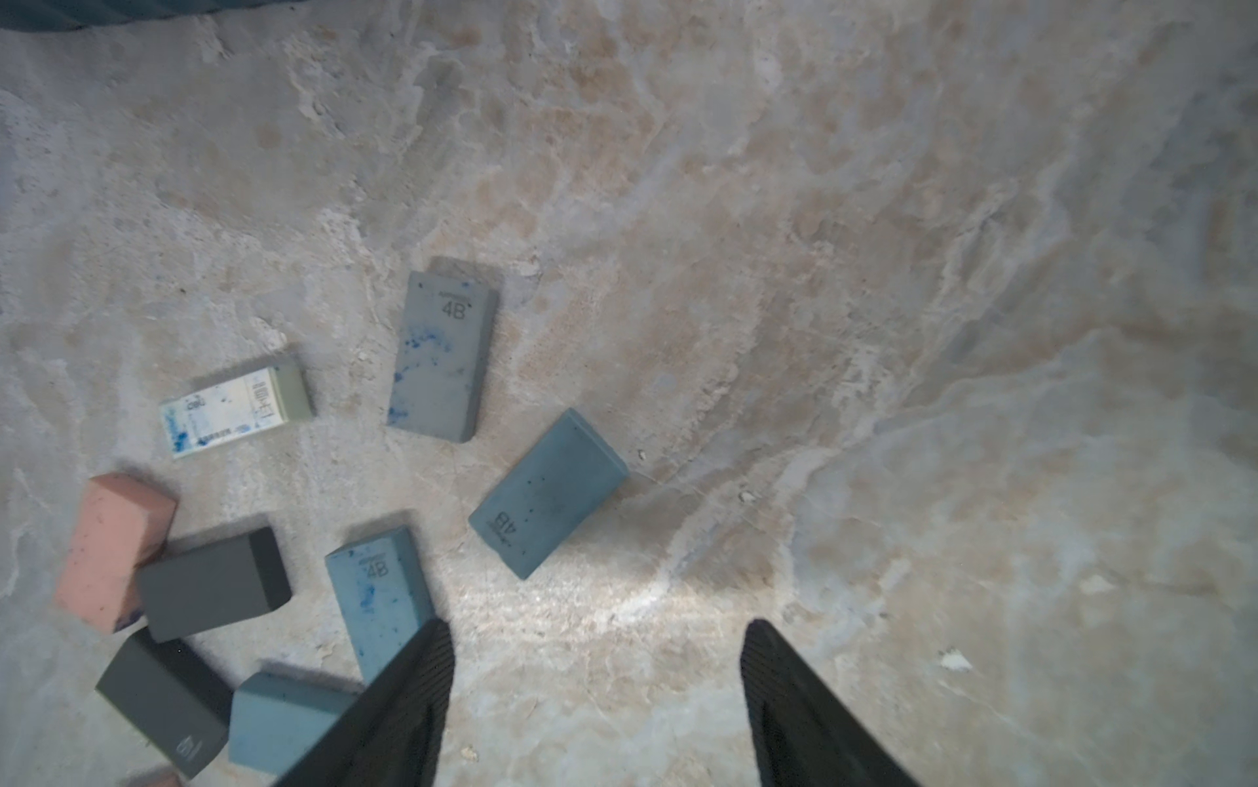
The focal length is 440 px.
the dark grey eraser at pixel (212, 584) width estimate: 2.5 cm
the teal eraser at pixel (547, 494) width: 2.5 cm
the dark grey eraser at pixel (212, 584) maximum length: 4.7 cm
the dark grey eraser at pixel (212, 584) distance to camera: 14.3 cm
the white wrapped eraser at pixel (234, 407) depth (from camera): 13.5 cm
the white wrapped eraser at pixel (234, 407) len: 4.5 cm
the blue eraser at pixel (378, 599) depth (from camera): 13.7 cm
